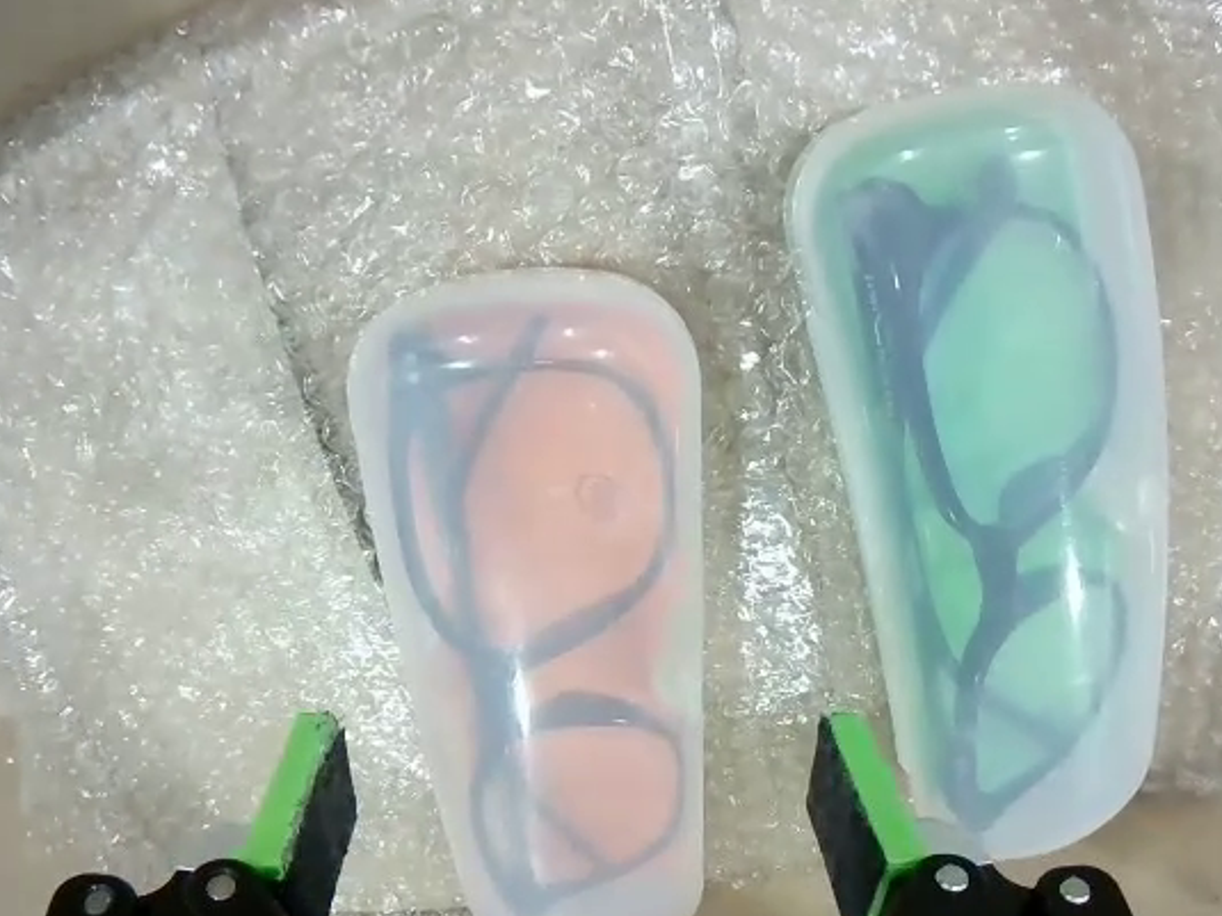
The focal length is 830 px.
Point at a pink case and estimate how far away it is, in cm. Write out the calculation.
Location: (537, 622)
Opposite edges: (394, 618), (702, 611)
Size in pixels = √((702 − 394)² + (618 − 611)²) = 308 px
Actual size ≈ 6.6 cm
Depth = focal length × actual size ÷ size in pixels = 830 × 6.6 ÷ 308 = 17.8 cm
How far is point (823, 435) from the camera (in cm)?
16.0
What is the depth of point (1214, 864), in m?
0.177
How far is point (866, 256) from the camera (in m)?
0.126
